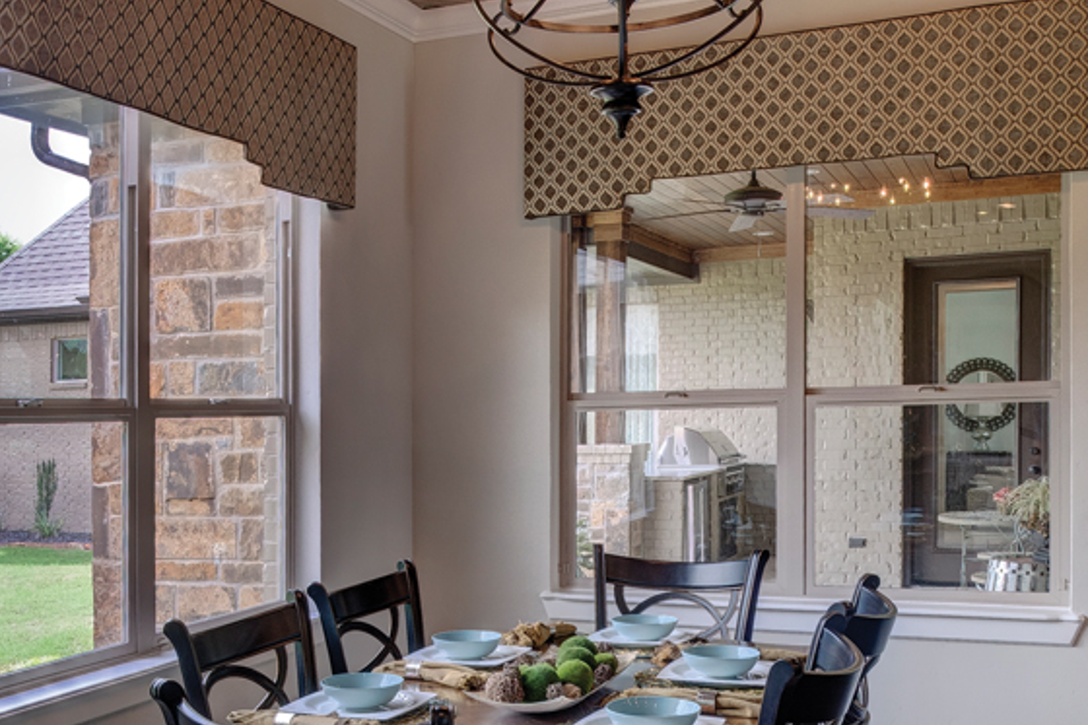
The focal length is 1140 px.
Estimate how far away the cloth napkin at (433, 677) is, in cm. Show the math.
Endpoints: (379, 667), (485, 682)
Actual size ~ 21.6 cm
Size in pixels = sqrt((485 - 379)**2 + (682 - 667)**2) = 107 px
Distance from the camera = focal length * actual size / size in pixels = 1140 * 21.6 / 107 = 230.1 cm
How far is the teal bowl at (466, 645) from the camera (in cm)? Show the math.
Endpoints: (432, 641), (500, 641)
Actual size ~ 15.5 cm
Size in pixels = 500 - 432 = 68 px
Distance from the camera = focal length * actual size / size in pixels = 1140 * 15.5 / 68 = 259.9 cm
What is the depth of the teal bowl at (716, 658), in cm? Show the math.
Endpoints: (684, 659), (758, 659)
Actual size ~ 15.8 cm
Size in pixels = 758 - 684 = 74 px
Distance from the camera = focal length * actual size / size in pixels = 1140 * 15.8 / 74 = 243.4 cm
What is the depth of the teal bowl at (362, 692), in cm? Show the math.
Endpoints: (321, 680), (403, 680)
Actual size ~ 15.1 cm
Size in pixels = 403 - 321 = 82 px
Distance from the camera = focal length * actual size / size in pixels = 1140 * 15.1 / 82 = 209.9 cm
